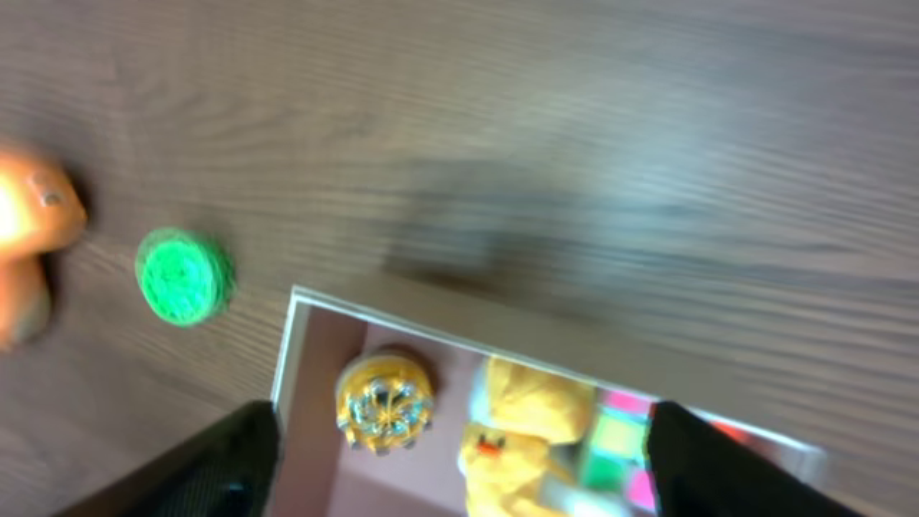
Q: To get my fingers lined up with the orange toy at (x=43, y=214), which way and how far do I move sideways?
1: 0.249 metres to the left
2: 0.249 metres to the right
A: 1
Q: How far ahead of your fingertips is the orange toy at (x=43, y=214), counting only the way the gripper faces?
1: 0.093 metres
2: 0.189 metres
3: 0.384 metres
A: 2
Q: Is it a move to the right to line the TCP up with the round green plastic spoked toy at (x=183, y=266)?
1: No
2: Yes
A: 1
Q: Tell me whether the jaws would still fall short of the round green plastic spoked toy at (x=183, y=266) once pushed 0.33 metres along their axis.
1: No
2: Yes
A: 1
